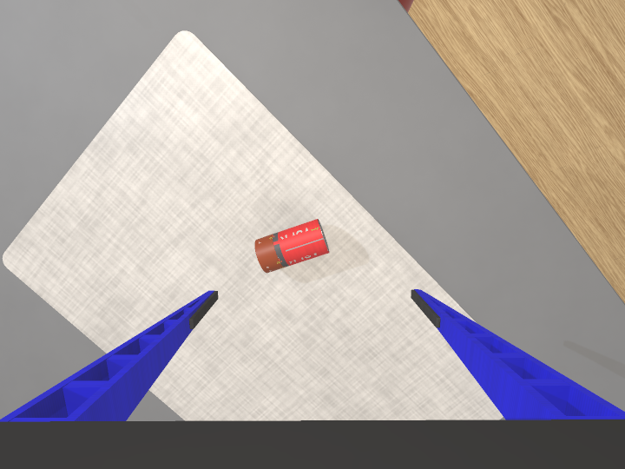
Question: Compute the depth of the spot at 407,307 in camera coordinates. (Unit: inches)
Answer: About 11.0 inches.

Question: Which is at a greater distance from the camera, the spot at 473,11 or the battery @ 291,246?
Answer: Farther: the spot at 473,11

Question: Out of the spot at 428,102 and the spot at 261,323, which one is the farther away?
Answer: Farther: the spot at 261,323

Question: I'd like to know the distance between the spot at 592,309 and the battery @ 291,246. (Unit: inches)
Answer: Estimated: 11.9 inches.

Question: Camera distance of the spot at 291,35, in inches?
Answer: 9.6 inches.

Question: Based on this photo, what's the distance between the spot at 428,102 and the spot at 261,323, in inches?
Answer: It's about 10.4 inches.

